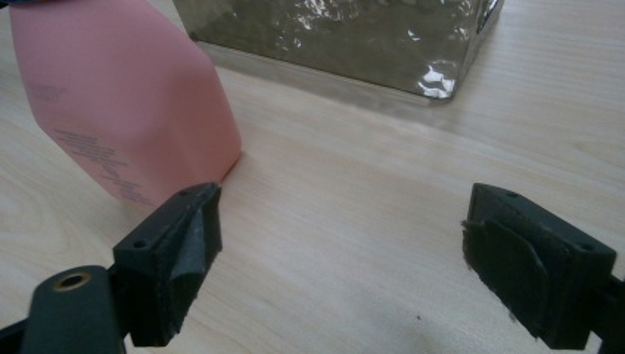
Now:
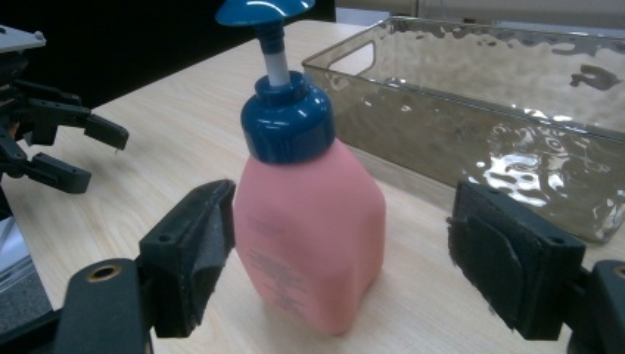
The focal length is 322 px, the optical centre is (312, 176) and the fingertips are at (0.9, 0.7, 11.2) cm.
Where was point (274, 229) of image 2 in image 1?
[56, 90]
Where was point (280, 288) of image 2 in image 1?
[111, 172]
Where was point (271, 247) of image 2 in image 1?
[66, 116]
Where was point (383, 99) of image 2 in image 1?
out of view
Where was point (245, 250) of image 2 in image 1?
[53, 132]
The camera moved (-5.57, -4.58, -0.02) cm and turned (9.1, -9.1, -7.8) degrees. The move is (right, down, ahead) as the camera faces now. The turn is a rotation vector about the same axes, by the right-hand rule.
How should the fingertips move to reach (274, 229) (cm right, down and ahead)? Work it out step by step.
Match in image 1: (56, 90)
Lens distortion: small
Without the rotation = (56, 90) rotated by (-9.1, 9.1, 7.8) degrees = (146, 123)
Parallax in x = 146 − 274 = -128 px
Pixels from centre = 146 − 312 = -166 px
Depth = (focal length × move right − pixels from centre × move ahead) ÷ parallax = (322 × (-5.57) − (-166) × (-0.02)) ÷ (-128) = (-1793.54 − 3.32) ÷ (-128) = -1796.86 ÷ (-128) = 14.0 cm
Right of the camera = (x − centre x) × depth ÷ focal length = (274 − 312) × 14.0 ÷ 322 = -1.7 cm
Down from the camera = (y − centre y) × depth ÷ focal length = (229 − 176) × 14.0 ÷ 322 = 2.3 cm
From the fingertips = (right, down, depth) − fingertips = (-1.7, 2.3, 14.0) − (0.9, 0.7, 11.2) = (-2.6, 1.6, 2.8) cm
Would the fingertips close on that exact spot? no
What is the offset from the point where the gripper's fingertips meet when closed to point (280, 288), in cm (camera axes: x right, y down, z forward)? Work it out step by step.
Match in image 1: (111, 172)
Lens distortion: small
Without the rotation = (111, 172) rotated by (-9.1, 9.1, 7.8) degrees = (174, 200)
Parallax in x = 174 − 280 = -106 px
Pixels from centre = 174 − 312 = -138 px
Depth = (focal length × move right − pixels from centre × move ahead) ÷ parallax = (322 × (-5.57) − (-138) × (-0.02)) ÷ (-106) = (-1793.54 − 2.76) ÷ (-106) = -1796.3 ÷ (-106) = 16.9 cm
Right of the camera = (x − centre x) × depth ÷ focal length = (280 − 312) × 16.9 ÷ 322 = -1.7 cm
Down from the camera = (y − centre y) × depth ÷ focal length = (288 − 176) × 16.9 ÷ 322 = 5.9 cm
From the fingertips = (right, down, depth) − fingertips = (-1.7, 5.9, 16.9) − (0.9, 0.7, 11.2) = (-2.6, 5.2, 5.7) cm
Would the fingertips close on that exact spot? no
